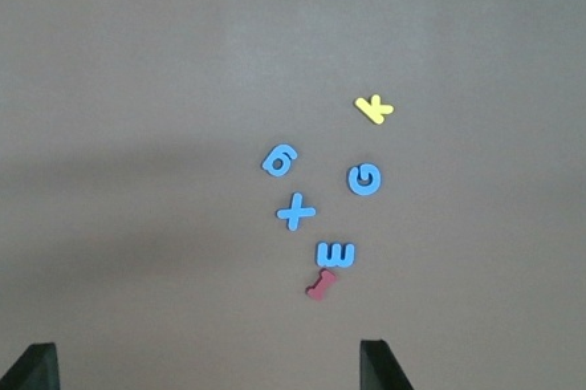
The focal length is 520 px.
<question>Relative to the gripper, how far over to the left or right is the blue letter at column 330, row 256 (centimeters)?</question>
<answer>right by 10.1 cm</answer>
<question>On which side, left or right, of the fingers is the blue plus at column 296, row 212?</question>
<answer>right</answer>
<question>tcp to the blue letter at column 330, row 256 along the approach axis, how far
Give it in centimeters.</question>
<answer>around 34.6 cm</answer>
<question>how far do the fingers have to go forward to get to the blue plus at column 296, row 212
Give it in centimeters.</question>
<answer>around 34.5 cm</answer>
